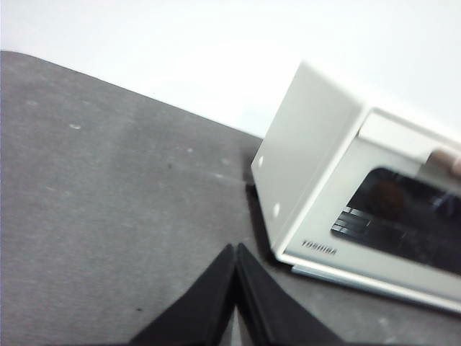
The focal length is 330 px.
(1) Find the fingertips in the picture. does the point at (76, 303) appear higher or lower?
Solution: Lower.
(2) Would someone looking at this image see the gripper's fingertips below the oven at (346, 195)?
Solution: Yes.
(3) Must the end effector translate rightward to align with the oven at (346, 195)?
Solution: Yes.
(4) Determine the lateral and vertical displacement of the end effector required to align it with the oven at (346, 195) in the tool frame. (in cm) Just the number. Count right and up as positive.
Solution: [10.5, -6.0]
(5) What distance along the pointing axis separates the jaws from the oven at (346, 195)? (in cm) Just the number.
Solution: 18.3
